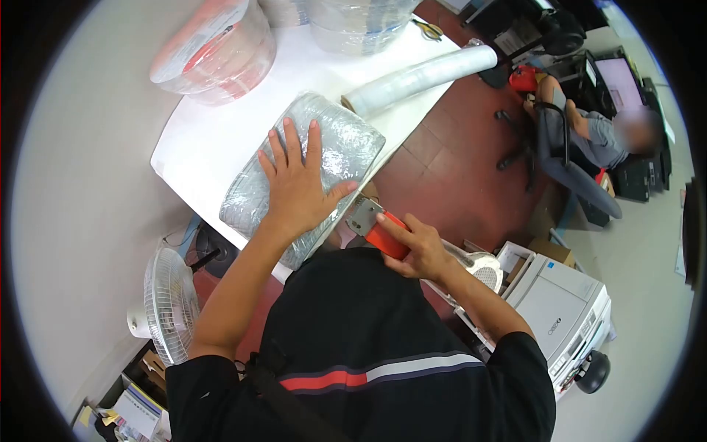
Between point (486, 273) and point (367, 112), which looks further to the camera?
point (486, 273)

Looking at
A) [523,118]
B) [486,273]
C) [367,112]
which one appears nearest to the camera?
[367,112]

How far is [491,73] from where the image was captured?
112.7 cm

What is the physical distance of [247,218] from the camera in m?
0.349

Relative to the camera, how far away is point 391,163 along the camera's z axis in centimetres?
126.8

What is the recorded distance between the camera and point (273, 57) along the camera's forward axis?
439 mm

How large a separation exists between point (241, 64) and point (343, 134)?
1.072 ft

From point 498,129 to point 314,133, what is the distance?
1.507 meters

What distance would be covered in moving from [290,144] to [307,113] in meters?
0.058

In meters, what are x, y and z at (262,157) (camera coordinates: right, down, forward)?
(-0.151, -0.119, 0.325)

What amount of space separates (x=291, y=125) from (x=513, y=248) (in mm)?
1638

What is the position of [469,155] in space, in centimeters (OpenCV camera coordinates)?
(72.3, -49.8, 126.8)

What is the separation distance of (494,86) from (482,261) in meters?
1.291

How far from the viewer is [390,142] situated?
0.524 m

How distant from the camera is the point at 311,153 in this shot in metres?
0.318

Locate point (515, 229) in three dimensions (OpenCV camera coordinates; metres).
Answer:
(1.226, -0.022, 1.435)

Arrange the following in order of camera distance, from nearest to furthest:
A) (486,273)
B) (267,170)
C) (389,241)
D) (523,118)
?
1. (267,170)
2. (389,241)
3. (486,273)
4. (523,118)

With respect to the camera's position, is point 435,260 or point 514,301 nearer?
point 435,260

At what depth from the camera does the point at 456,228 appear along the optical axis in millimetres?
1377

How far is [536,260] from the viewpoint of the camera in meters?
1.026

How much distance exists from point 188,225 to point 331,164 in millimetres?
1081

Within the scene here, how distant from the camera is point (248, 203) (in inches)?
13.24

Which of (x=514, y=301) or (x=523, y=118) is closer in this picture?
(x=514, y=301)
